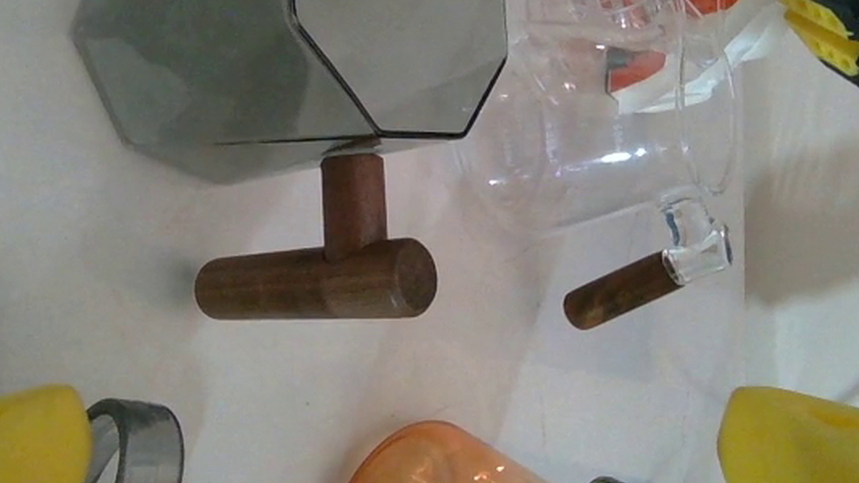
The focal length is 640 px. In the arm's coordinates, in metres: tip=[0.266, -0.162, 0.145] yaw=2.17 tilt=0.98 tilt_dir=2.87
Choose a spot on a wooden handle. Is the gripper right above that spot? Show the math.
Wooden handle: at (642, 280)
Where the gripper would land: (61, 343)
Error right in the picture ≈ 0.241 m
Error up in the picture ≈ 0.010 m
Picture right, in the arm's axes = (cos(yaw), sin(yaw)) = (cos(2.17), sin(2.17)) = (-0.564, 0.826)
Picture up, in the arm's axes = (-sin(yaw), cos(yaw)) = (-0.826, -0.564)
Move = error right · picture right + error up · picture up = 0.241 · (-0.564, 0.826) + 0.010 · (-0.826, -0.564) = (-0.144, 0.193) m
Target = tip + move = (0.266, -0.162) + (-0.144, 0.193) = (0.122, 0.031) m
Length of the move = √((-0.144)² + 0.193²) = 0.241 m
Lined up (within 0.02 m)? 0.241 ≥ 0.02, so no
